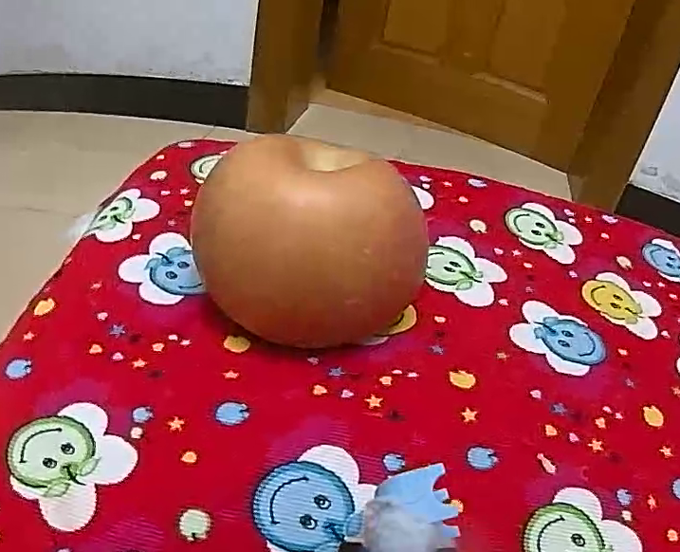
Comparing pixel column 15, row 82 with the round orange-red apple located at column 309, row 240, the nearer to the camera is the round orange-red apple located at column 309, row 240.
Measured from the camera, the red smiley-flower cloth located at column 508, row 394 is 7 in away.
Seen from the camera, pixel column 225, row 465 lies at a depth of 6 in.
